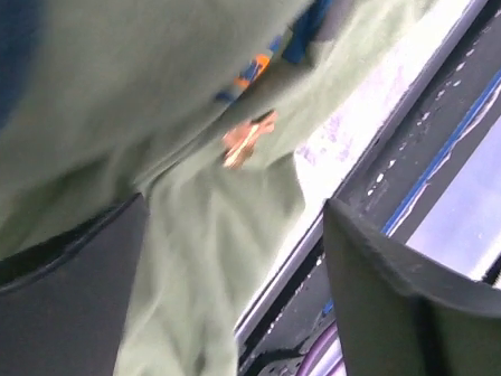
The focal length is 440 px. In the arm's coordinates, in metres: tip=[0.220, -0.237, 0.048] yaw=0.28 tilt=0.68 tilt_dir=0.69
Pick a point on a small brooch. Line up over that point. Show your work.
Small brooch: pixel (247, 139)
Where the gripper would land: (195, 170)
Offset right in the image: about 0.027 m
Offset up in the image: about 0.003 m
Image right, in the arm's axes = (cos(yaw), sin(yaw)) = (cos(0.28), sin(0.28)) = (0.961, 0.276)
Image up, in the arm's axes = (-sin(yaw), cos(yaw)) = (-0.276, 0.961)
Move = offset right * image right + offset up * image up = 0.027 * (0.961, 0.276) + 0.003 * (-0.276, 0.961) = (0.025, 0.010) m
Goal = tip + move = (0.220, -0.237) + (0.025, 0.010) = (0.245, -0.227) m
Distance to move = sqrt(0.025^2 + 0.010^2) = 0.027 m
Lined up before moving (within 0.02 m)? 0.027 >= 0.02, so no
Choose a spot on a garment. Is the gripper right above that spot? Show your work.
Garment: pixel (173, 18)
Where the gripper would land: (195, 170)
Offset right in the image: about -0.024 m
Offset up in the image: about 0.075 m
Image right, in the arm's axes = (cos(yaw), sin(yaw)) = (cos(0.28), sin(0.28)) = (0.961, 0.276)
Image up, in the arm's axes = (-sin(yaw), cos(yaw)) = (-0.276, 0.961)
Move = offset right * image right + offset up * image up = -0.024 * (0.961, 0.276) + 0.075 * (-0.276, 0.961) = (-0.044, 0.065) m
Goal = tip + move = (0.220, -0.237) + (-0.044, 0.065) = (0.176, -0.172) m
Distance to move = sqrt((-0.044)^2 + 0.065^2) = 0.078 m
Lined up (within 0.02 m)? 0.078 >= 0.02, so no
